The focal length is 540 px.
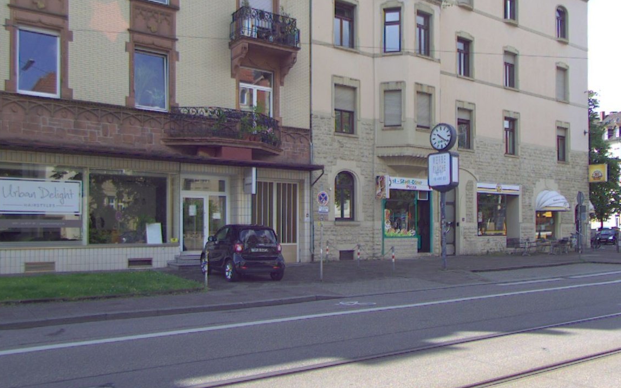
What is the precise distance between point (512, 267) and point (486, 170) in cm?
851

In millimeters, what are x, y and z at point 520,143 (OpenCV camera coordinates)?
(11539, -2649, 30017)

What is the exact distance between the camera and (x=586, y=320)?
337 inches

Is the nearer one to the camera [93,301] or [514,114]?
[93,301]

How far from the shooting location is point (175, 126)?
59.6ft

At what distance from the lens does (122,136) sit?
1714cm

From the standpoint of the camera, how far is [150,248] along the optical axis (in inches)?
689

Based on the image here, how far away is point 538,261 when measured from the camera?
2312 cm

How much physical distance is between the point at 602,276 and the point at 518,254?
8087 mm

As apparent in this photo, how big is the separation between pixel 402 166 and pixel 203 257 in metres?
11.3

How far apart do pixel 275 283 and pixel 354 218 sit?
9274 mm

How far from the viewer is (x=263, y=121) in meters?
19.5

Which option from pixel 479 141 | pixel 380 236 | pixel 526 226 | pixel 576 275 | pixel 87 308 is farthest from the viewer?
pixel 526 226

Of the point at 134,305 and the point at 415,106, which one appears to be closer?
the point at 134,305

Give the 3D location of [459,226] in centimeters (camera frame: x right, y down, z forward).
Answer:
(735, 157, 2672)

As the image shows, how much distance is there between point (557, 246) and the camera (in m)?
29.0

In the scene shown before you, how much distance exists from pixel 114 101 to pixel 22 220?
14.7 feet

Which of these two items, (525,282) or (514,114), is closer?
(525,282)

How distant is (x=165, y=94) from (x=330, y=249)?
8.71 metres

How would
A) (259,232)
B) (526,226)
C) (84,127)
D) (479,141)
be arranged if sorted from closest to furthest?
1. (259,232)
2. (84,127)
3. (479,141)
4. (526,226)

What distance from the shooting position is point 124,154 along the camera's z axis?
17.2 m

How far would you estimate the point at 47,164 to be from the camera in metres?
16.5

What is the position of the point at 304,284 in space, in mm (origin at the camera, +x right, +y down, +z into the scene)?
(-154, 2272, 13975)
